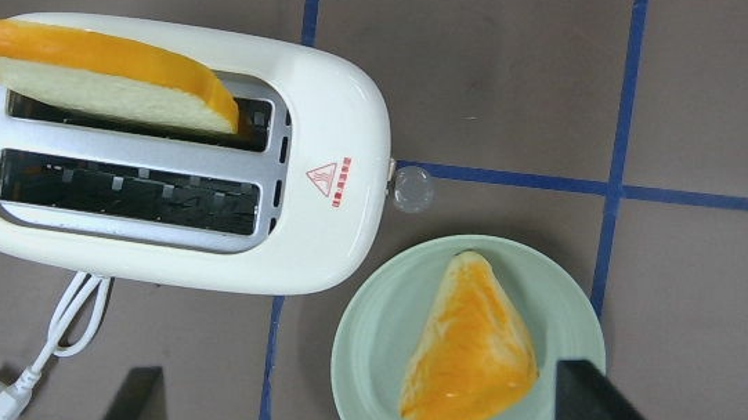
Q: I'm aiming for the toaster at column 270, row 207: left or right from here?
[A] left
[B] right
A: A
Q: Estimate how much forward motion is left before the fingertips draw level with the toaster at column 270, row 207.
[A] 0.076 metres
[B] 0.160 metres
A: B
